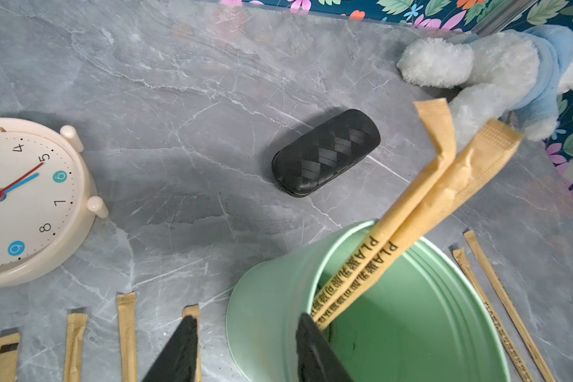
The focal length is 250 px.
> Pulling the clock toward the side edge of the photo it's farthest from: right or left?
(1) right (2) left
1
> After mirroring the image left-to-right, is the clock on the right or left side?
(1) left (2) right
2
